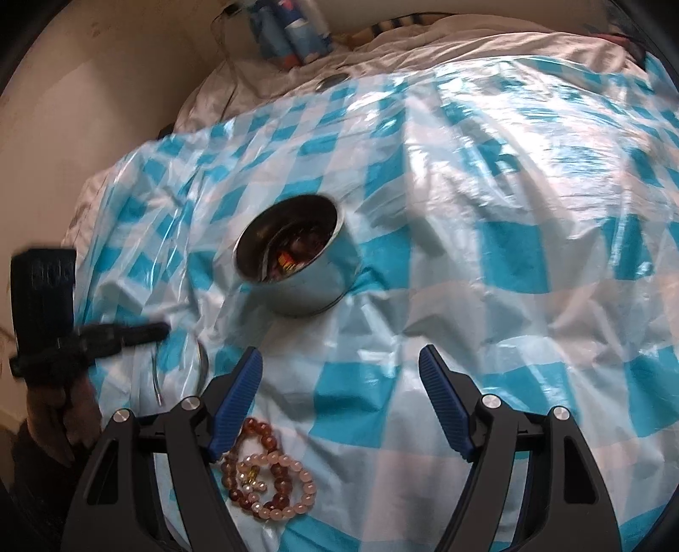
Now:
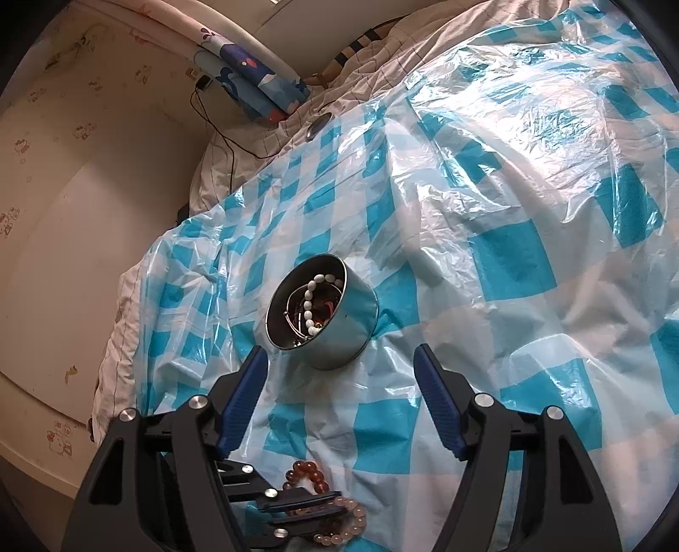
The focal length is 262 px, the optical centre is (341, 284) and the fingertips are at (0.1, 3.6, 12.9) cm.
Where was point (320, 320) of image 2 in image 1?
[293, 261]
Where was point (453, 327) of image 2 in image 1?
[447, 299]
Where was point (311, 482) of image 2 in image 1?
[263, 447]
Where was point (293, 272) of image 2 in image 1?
[277, 206]
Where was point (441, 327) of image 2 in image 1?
[433, 296]
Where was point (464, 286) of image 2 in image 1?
[465, 264]
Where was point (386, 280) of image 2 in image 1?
[377, 239]
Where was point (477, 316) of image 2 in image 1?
[474, 295]
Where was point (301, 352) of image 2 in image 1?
[266, 292]
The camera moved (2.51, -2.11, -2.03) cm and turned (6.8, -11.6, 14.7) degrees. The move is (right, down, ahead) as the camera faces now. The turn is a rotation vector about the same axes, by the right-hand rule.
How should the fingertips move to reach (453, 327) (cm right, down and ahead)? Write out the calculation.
Same point in image 1: (447, 299)
Lens distortion: small
Without the rotation = (447, 299) rotated by (-6.8, 11.6, -14.7) degrees = (521, 295)
Parallax in x = 521 − 453 = 68 px
Pixels from centre = 521 − 341 = 180 px
Depth = (focal length × move right − pixels from centre × move ahead) ÷ parallax = (262 × 2.51 − 180 × (-2.03)) ÷ 68 = (657.62 − (-365.4)) ÷ 68 = 1023.02 ÷ 68 = 15.0 cm
Right of the camera ≈ 7.0 cm
Down from the camera ≈ 2.6 cm
From the fingertips = (right, down, depth) − fingertips = (7.0, 2.6, 15.0) − (0.1, 3.6, 12.9) = (6.9, -1.0, 2.1) cm
Between the fingers? no
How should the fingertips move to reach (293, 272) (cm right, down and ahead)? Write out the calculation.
Same point in image 1: (277, 206)
Lens distortion: too large to triangulate
Depth by eye ≈ 26.1 cm
Right of the camera = (x − centre x) × depth ÷ focal length = (293 − 341) × 26.1 ÷ 262 = -4.8 cm
Down from the camera = (y − centre y) × depth ÷ focal length = (272 − 284) × 26.1 ÷ 262 = -1.2 cm
From the fingertips = (right, down, depth) − fingertips = (-4.8, -1.2, 26.1) − (0.1, 3.6, 12.9) = (-4.9, -4.8, 13.2) cm
Between the fingers? no
